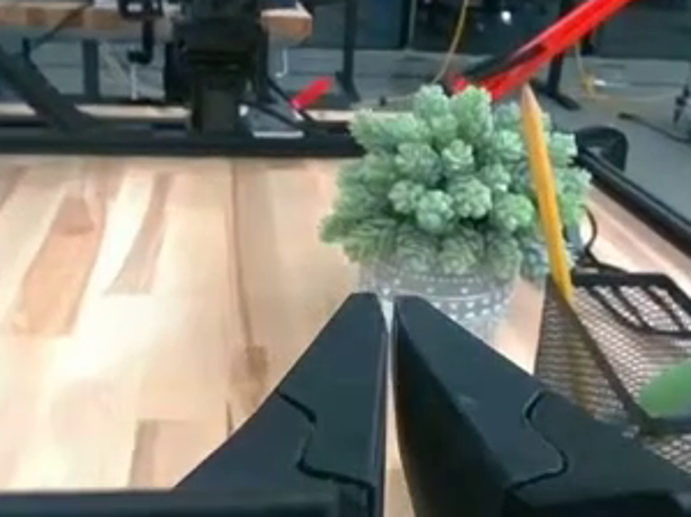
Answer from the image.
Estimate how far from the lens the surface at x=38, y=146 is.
71.2 centimetres
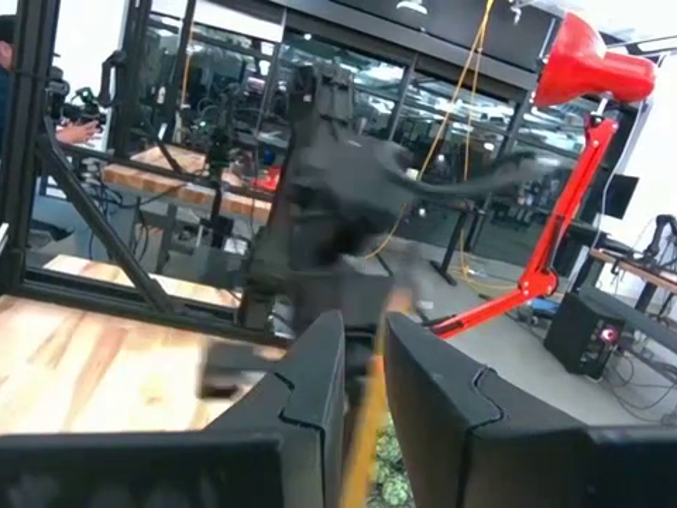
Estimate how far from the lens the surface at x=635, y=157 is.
448.9 centimetres
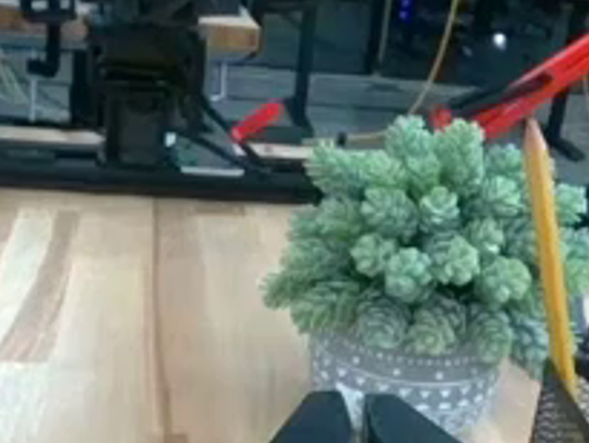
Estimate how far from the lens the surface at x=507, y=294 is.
38.9 centimetres
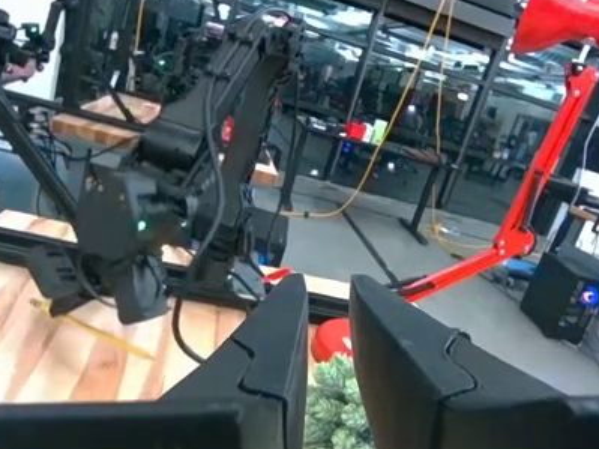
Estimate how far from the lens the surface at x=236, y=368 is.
6.5 centimetres
